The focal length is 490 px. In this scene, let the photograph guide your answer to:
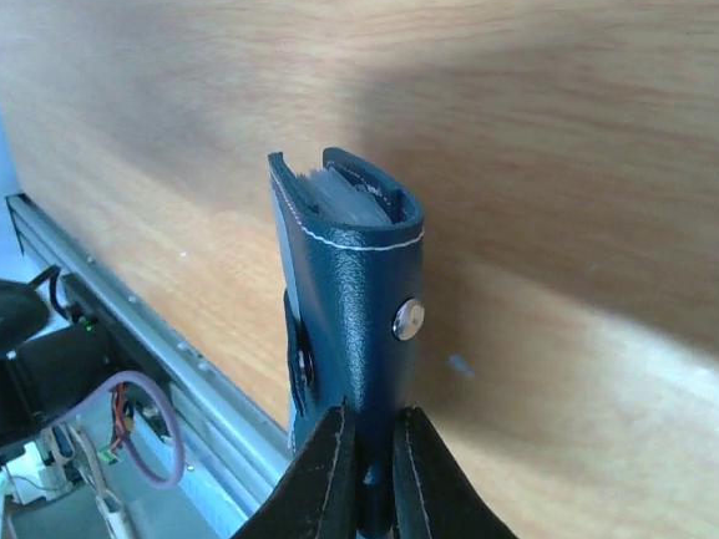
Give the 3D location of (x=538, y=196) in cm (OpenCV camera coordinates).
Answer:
(4.1, -1.7, 11.0)

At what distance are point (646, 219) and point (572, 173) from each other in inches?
0.68

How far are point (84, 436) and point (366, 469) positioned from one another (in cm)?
74.4

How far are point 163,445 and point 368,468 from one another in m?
0.36

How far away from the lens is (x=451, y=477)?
2.55 inches

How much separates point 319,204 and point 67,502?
1.12 meters

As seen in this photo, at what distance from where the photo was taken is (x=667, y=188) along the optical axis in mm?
91

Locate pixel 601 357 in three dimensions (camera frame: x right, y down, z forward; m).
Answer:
(0.056, 0.020, 0.112)

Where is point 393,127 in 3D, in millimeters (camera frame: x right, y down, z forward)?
(9, -39, 134)

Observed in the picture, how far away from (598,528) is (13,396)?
0.38 m

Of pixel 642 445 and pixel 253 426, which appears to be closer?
pixel 642 445

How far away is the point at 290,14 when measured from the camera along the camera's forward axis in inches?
5.85

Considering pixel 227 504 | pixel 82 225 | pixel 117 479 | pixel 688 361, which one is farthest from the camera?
pixel 117 479

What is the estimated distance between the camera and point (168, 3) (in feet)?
0.65

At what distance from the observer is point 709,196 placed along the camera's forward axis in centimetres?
8.6

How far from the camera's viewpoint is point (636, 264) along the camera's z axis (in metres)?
0.10

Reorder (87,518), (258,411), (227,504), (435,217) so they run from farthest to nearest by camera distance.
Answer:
(87,518)
(227,504)
(258,411)
(435,217)

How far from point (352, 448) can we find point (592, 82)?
0.08 metres

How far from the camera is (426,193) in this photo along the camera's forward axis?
5.24 inches

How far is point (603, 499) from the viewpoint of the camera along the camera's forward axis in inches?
4.87

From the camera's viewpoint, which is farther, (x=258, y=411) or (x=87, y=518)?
(x=87, y=518)

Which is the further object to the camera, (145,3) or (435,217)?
(145,3)

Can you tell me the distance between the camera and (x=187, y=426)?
357 mm
